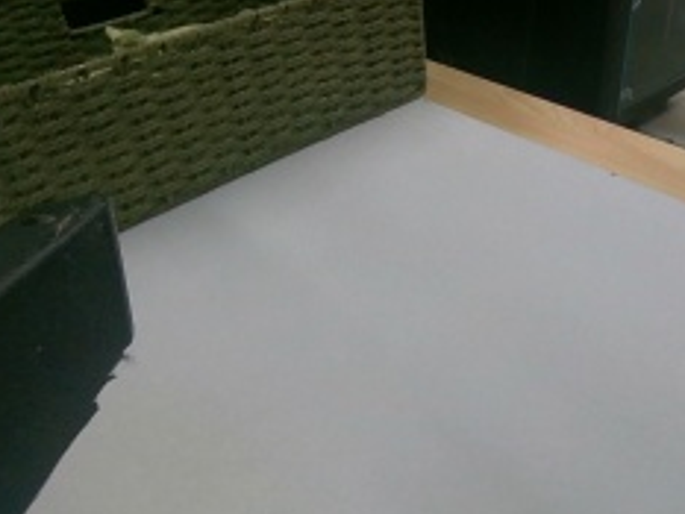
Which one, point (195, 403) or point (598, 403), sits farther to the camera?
point (195, 403)

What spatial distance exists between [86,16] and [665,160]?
60.1 centimetres

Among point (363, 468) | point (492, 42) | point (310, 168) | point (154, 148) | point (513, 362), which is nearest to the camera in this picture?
point (363, 468)

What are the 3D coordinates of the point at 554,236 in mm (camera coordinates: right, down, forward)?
(138, -13, 406)

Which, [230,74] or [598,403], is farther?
[230,74]

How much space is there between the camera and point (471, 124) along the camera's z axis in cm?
53.4

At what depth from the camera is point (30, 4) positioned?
0.574 metres

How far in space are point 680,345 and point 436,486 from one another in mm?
150

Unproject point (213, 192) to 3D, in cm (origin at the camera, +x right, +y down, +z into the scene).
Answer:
(-9.6, -4.9, 49.2)

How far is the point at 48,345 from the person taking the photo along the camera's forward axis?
7.5 centimetres

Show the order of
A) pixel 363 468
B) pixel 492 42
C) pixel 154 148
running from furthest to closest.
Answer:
pixel 492 42
pixel 154 148
pixel 363 468

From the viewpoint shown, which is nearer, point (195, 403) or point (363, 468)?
point (363, 468)

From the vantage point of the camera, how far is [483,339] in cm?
34.4

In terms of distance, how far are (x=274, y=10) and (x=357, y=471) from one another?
325mm

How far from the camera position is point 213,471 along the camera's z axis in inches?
11.93

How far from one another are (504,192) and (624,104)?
1.405 meters

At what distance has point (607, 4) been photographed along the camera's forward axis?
137.7 centimetres

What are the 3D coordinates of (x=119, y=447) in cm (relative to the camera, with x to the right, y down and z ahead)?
(-10.6, 9.1, 32.0)

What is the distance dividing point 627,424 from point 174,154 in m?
0.337

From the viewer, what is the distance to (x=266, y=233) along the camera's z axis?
445 mm

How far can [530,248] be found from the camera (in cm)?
39.8

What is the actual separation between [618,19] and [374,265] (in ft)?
4.342

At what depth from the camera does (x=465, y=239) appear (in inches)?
16.29
